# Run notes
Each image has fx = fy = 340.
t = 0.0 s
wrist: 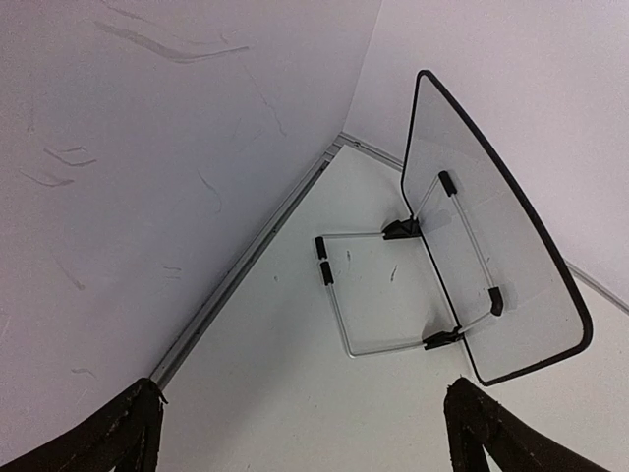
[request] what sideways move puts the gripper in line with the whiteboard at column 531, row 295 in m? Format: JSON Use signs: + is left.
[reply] {"left_m": -0.173}
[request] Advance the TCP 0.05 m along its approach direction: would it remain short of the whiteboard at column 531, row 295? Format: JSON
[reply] {"answer": true}
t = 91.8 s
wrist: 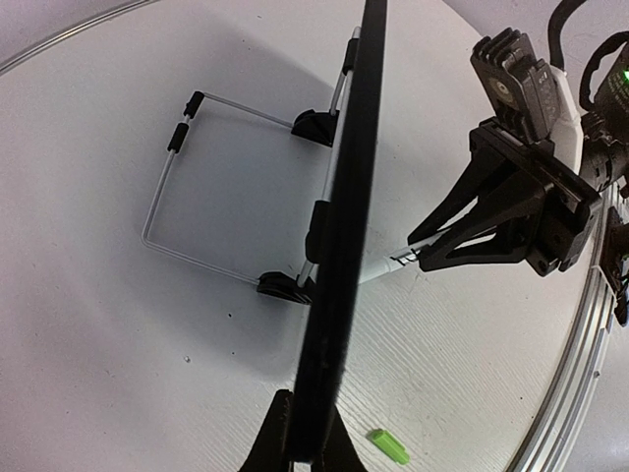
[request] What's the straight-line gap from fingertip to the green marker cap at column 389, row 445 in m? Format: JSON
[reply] {"answer_m": 0.206}
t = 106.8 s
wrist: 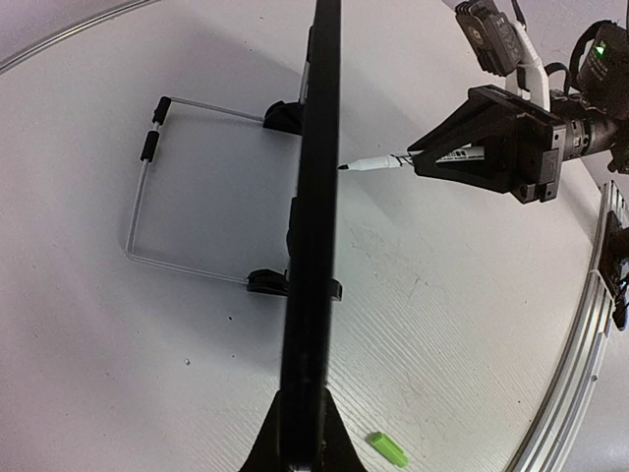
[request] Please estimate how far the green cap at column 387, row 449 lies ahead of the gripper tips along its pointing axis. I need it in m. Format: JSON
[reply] {"answer_m": 0.070}
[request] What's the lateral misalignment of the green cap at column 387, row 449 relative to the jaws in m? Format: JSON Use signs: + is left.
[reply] {"left_m": -0.068}
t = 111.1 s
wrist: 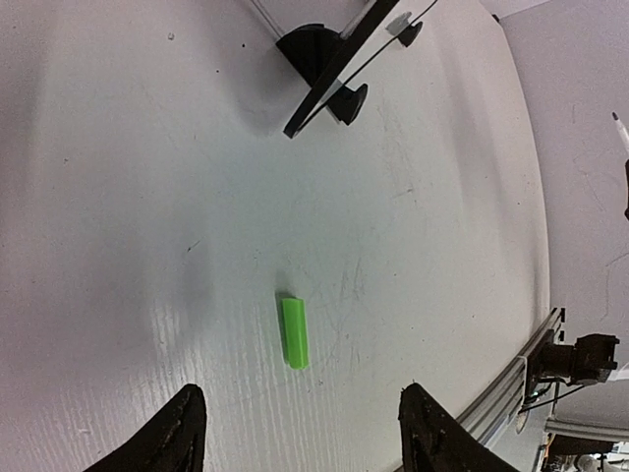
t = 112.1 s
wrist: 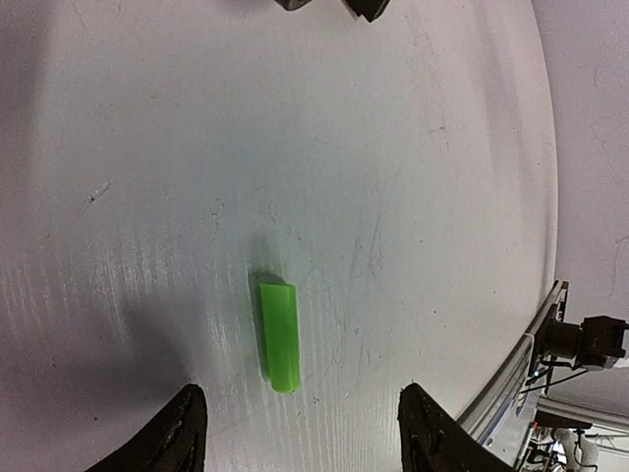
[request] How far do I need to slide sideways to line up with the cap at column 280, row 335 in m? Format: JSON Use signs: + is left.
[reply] {"left_m": 0.009}
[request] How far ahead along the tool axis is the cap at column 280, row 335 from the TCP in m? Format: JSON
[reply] {"answer_m": 0.021}
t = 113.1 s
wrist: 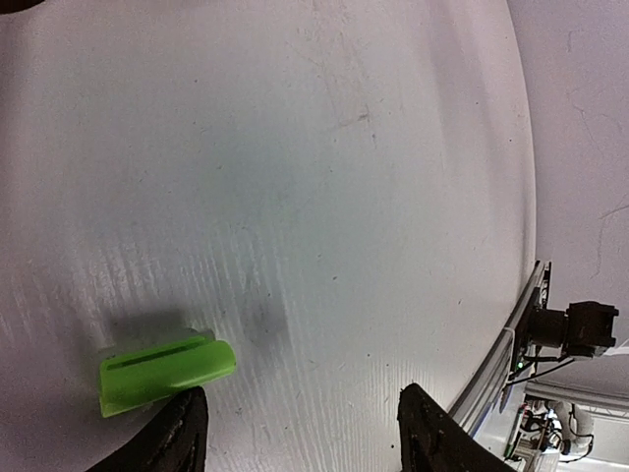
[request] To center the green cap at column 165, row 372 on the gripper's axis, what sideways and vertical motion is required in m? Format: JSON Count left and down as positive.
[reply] {"left_m": 0.038, "down_m": -0.019}
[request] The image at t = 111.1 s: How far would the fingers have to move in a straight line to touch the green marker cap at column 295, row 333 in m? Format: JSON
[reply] {"answer_m": 0.089}
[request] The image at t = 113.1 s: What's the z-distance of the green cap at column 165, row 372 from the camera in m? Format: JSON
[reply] {"answer_m": 0.078}
